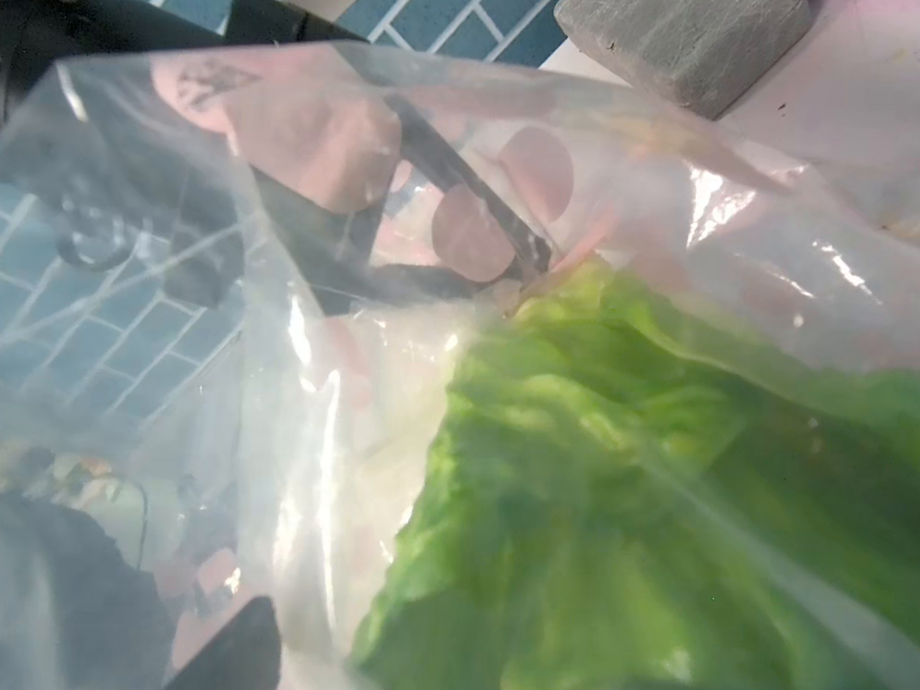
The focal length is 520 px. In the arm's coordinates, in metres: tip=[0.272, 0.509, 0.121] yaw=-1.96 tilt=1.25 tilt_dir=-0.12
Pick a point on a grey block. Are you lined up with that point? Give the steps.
Grey block: at (684, 22)
Going straight down, the gripper lands at: (703, 683)
Offset right in the picture: about 0.071 m, after correcting for the viewing angle (in raw pixels, the point is left of the landing spot)
Offset up in the picture: about 0.248 m
Picture right, in the arm's axes = (cos(yaw), sin(yaw)) = (cos(-1.96), sin(-1.96)) = (-0.379, -0.925)
Picture up, in the arm's axes = (-sin(yaw), cos(yaw)) = (0.925, -0.379)
Move = offset right * picture right + offset up * picture up = 0.071 * (-0.379, -0.925) + 0.248 * (0.925, -0.379) = (0.202, -0.160) m
Goal = tip + move = (0.272, 0.509) + (0.202, -0.160) = (0.474, 0.349) m
Length of the move = sqrt(0.202^2 + (-0.160)^2) = 0.258 m
Lined up (within 0.02 m)? 0.258 >= 0.02, so no
